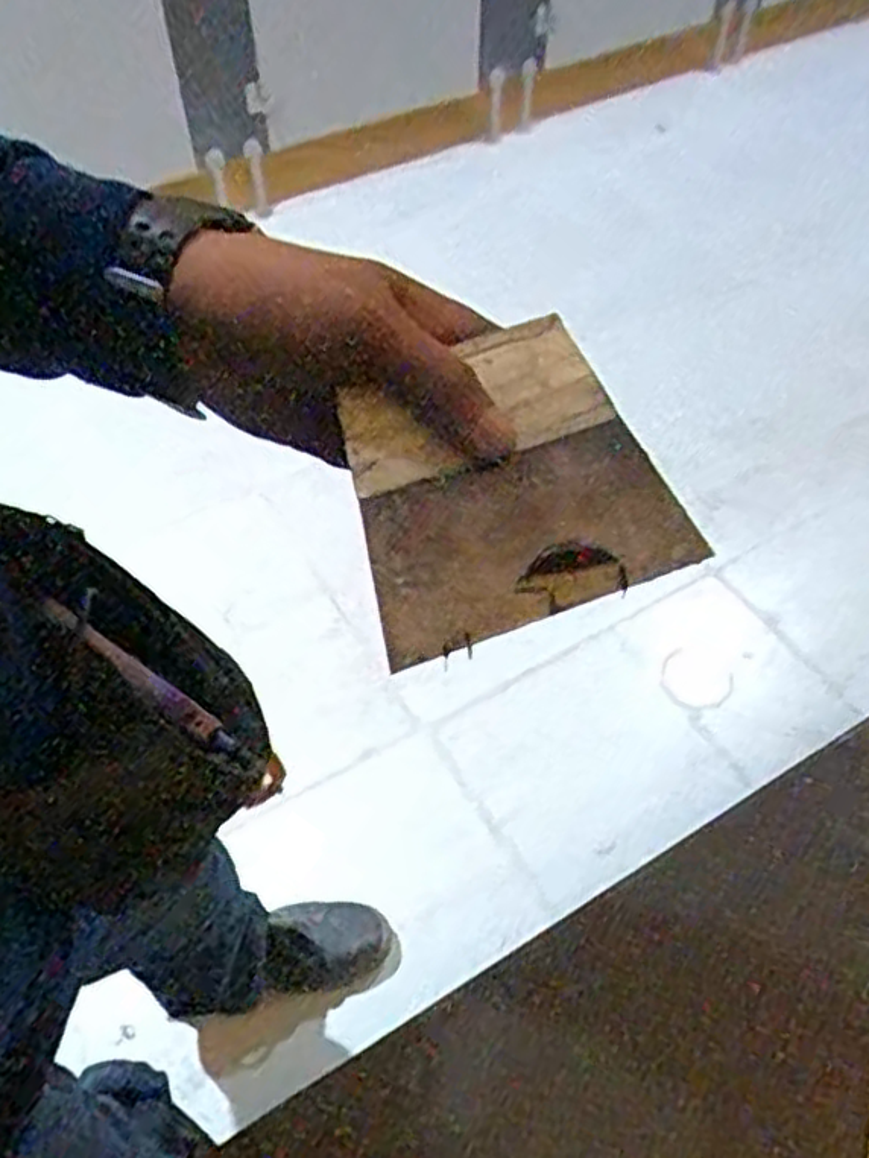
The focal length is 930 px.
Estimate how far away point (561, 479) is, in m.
0.301
